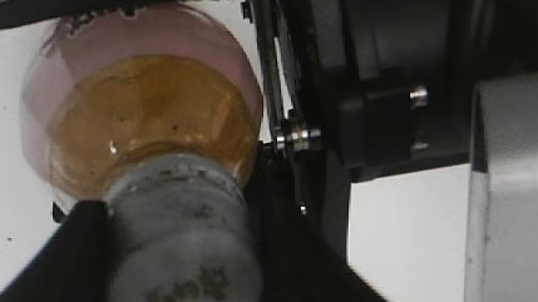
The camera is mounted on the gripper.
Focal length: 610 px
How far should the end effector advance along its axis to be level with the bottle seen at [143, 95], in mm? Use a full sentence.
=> Counting only the direction the gripper points, the bottle seen at [143, 95] is ahead of the jaw tips by 22 mm.
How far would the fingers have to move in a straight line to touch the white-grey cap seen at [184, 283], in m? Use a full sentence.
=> Measured from the fingertips, the white-grey cap seen at [184, 283] is 0.017 m away.
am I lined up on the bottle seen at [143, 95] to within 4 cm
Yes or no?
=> Yes
